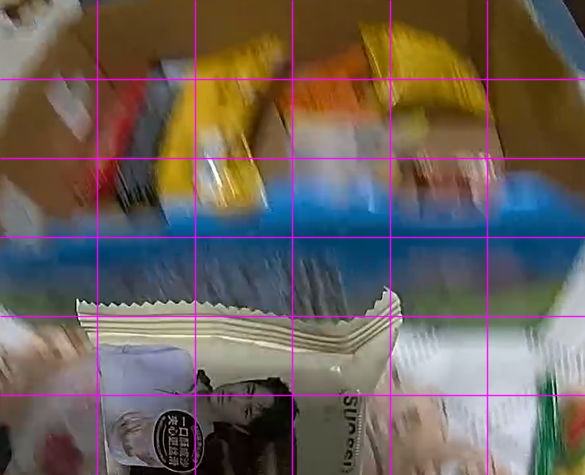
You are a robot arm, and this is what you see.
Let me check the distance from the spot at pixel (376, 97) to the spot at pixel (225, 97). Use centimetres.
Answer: 10.4 centimeters
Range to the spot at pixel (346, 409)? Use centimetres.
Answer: 8.8 centimeters
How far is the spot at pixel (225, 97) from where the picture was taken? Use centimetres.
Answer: 34.0 centimeters
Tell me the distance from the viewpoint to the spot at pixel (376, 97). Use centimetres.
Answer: 32.3 centimeters
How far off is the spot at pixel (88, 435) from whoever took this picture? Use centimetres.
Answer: 26.4 centimeters
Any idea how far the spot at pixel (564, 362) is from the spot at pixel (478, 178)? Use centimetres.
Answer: 11.9 centimeters
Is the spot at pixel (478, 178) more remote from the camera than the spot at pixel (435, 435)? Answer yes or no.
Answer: yes
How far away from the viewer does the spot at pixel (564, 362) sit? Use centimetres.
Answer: 22.5 centimeters
